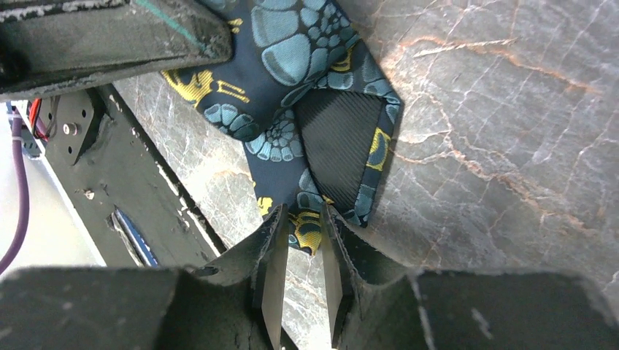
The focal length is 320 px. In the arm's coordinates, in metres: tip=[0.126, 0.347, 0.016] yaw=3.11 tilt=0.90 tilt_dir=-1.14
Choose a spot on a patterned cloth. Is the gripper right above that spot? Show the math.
Patterned cloth: pixel (301, 52)
Where the gripper would land: (304, 211)
Error right in the picture ~ 0.013 m
Error up in the picture ~ 0.064 m
Picture right, in the arm's axes = (cos(yaw), sin(yaw)) = (cos(3.11), sin(3.11)) = (-1.000, 0.032)
Picture up, in the arm's axes = (-sin(yaw), cos(yaw)) = (-0.032, -1.000)
Move = error right * picture right + error up * picture up = 0.013 * (-1.000, 0.032) + 0.064 * (-0.032, -1.000) = (-0.015, -0.064) m
Target = tip + move = (0.126, 0.347) + (-0.015, -0.064) = (0.111, 0.283) m
Distance to move = sqrt((-0.015)**2 + (-0.064)**2) = 0.066 m
Lined up (within 0.02 m)? 0.066 >= 0.02, so no
